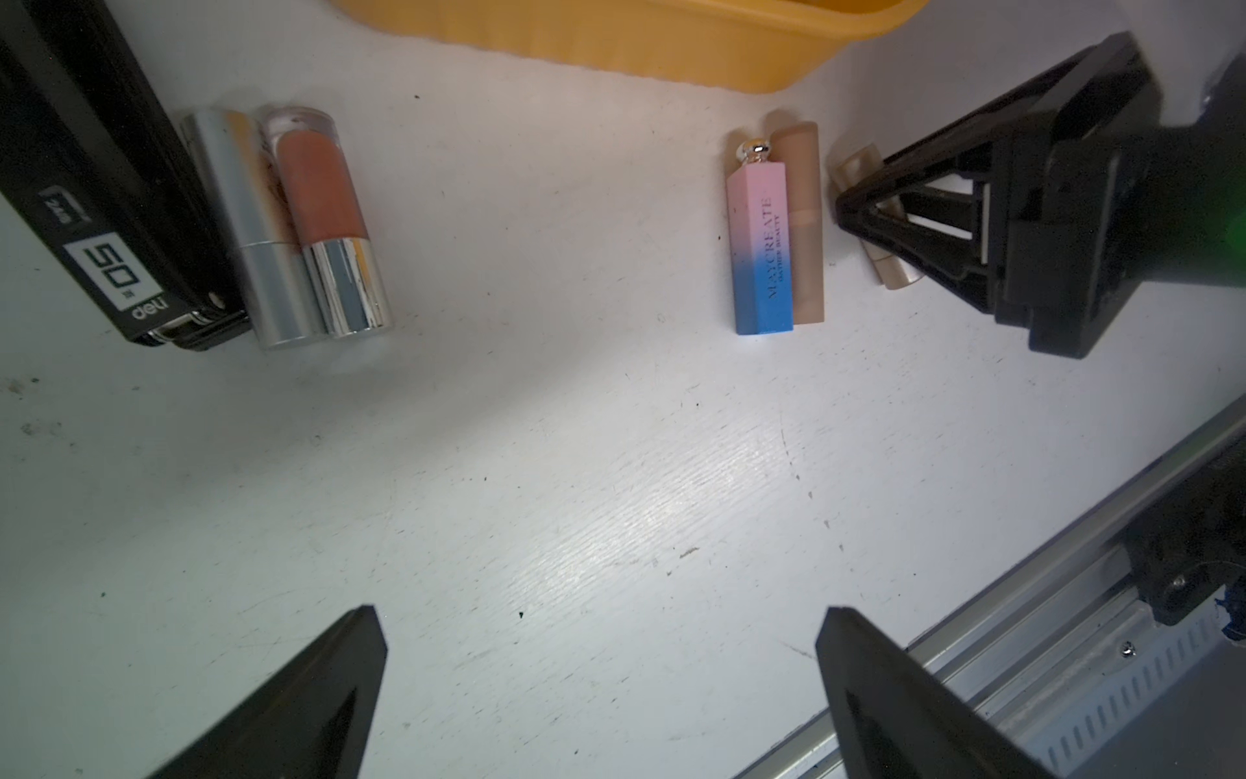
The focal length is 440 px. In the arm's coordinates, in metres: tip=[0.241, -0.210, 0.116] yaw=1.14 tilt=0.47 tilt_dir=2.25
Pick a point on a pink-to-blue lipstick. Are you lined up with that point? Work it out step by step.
Pink-to-blue lipstick: at (760, 248)
Going straight down, the gripper lands at: (563, 489)
Error right in the image ~ 0.085 m
Error up in the image ~ 0.101 m
Image right, in the arm's axes = (cos(yaw), sin(yaw)) = (cos(1.14), sin(1.14)) = (0.418, 0.909)
Image up, in the arm's axes = (-sin(yaw), cos(yaw)) = (-0.909, 0.418)
Move = error right * image right + error up * image up = 0.085 * (0.418, 0.909) + 0.101 * (-0.909, 0.418) = (-0.056, 0.119) m
New position = tip + move = (0.241, -0.210) + (-0.056, 0.119) = (0.185, -0.091) m
Length of the move = sqrt((-0.056)**2 + 0.119**2) = 0.132 m
Lined up (within 0.02 m)? 0.132 >= 0.02, so no
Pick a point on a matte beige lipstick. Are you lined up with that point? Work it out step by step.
Matte beige lipstick: at (807, 235)
Going straight down, the gripper lands at: (563, 489)
Error right in the image ~ 0.108 m
Error up in the image ~ 0.107 m
Image right, in the arm's axes = (cos(yaw), sin(yaw)) = (cos(1.14), sin(1.14)) = (0.418, 0.909)
Image up, in the arm's axes = (-sin(yaw), cos(yaw)) = (-0.909, 0.418)
Move = error right * image right + error up * image up = 0.108 * (0.418, 0.909) + 0.107 * (-0.909, 0.418) = (-0.052, 0.143) m
New position = tip + move = (0.241, -0.210) + (-0.052, 0.143) = (0.189, -0.067) m
Length of the move = sqrt((-0.052)**2 + 0.143**2) = 0.152 m
Lined up (within 0.02 m)? 0.152 >= 0.02, so no
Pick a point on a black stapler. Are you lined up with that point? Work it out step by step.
Black stapler: at (113, 221)
Going straight down, the gripper lands at: (563, 489)
Error right in the image ~ -0.134 m
Error up in the image ~ 0.093 m
Image right, in the arm's axes = (cos(yaw), sin(yaw)) = (cos(1.14), sin(1.14)) = (0.418, 0.909)
Image up, in the arm's axes = (-sin(yaw), cos(yaw)) = (-0.909, 0.418)
Move = error right * image right + error up * image up = -0.134 * (0.418, 0.909) + 0.093 * (-0.909, 0.418) = (-0.141, -0.083) m
New position = tip + move = (0.241, -0.210) + (-0.141, -0.083) = (0.100, -0.293) m
Length of the move = sqrt((-0.141)**2 + (-0.083)**2) = 0.164 m
Lined up (within 0.02 m)? 0.164 >= 0.02, so no
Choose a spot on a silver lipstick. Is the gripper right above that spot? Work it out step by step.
Silver lipstick: at (248, 228)
Going straight down, the gripper lands at: (563, 489)
Error right in the image ~ -0.110 m
Error up in the image ~ 0.097 m
Image right, in the arm's axes = (cos(yaw), sin(yaw)) = (cos(1.14), sin(1.14)) = (0.418, 0.909)
Image up, in the arm's axes = (-sin(yaw), cos(yaw)) = (-0.909, 0.418)
Move = error right * image right + error up * image up = -0.110 * (0.418, 0.909) + 0.097 * (-0.909, 0.418) = (-0.134, -0.059) m
New position = tip + move = (0.241, -0.210) + (-0.134, -0.059) = (0.107, -0.269) m
Length of the move = sqrt((-0.134)**2 + (-0.059)**2) = 0.146 m
Lined up (within 0.02 m)? 0.146 >= 0.02, so no
